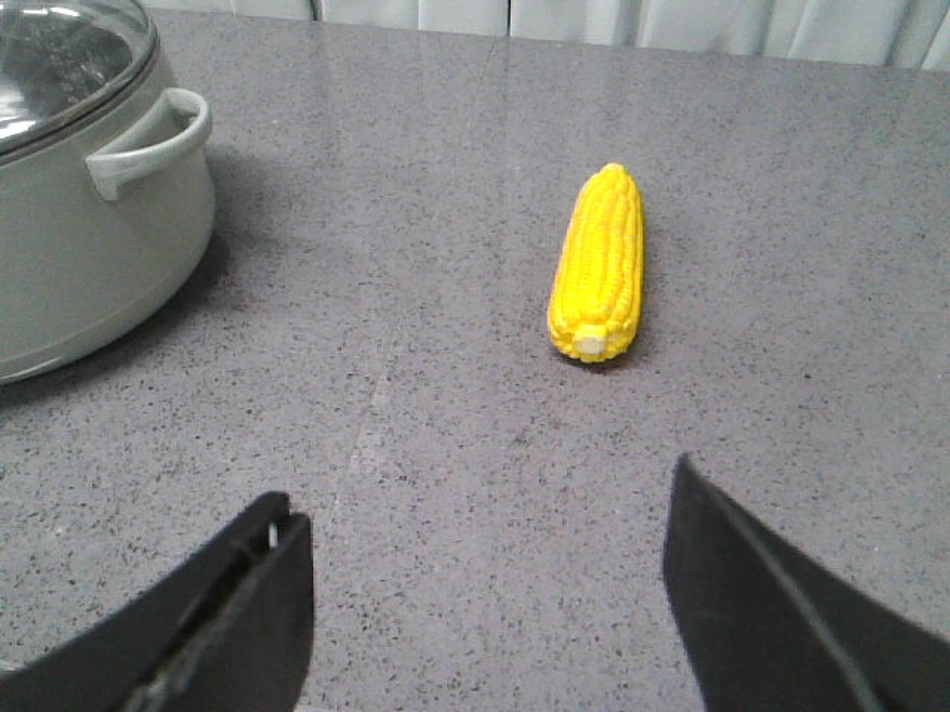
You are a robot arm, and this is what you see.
Q: In a left-to-right scan of the image, is the pot @ column 107, row 192 met before or after the midpoint?
(a) before
(b) after
A: a
Q: For someone standing in front of the camera and facing it, is the pot @ column 107, row 192 to their right or left?
(a) right
(b) left
A: a
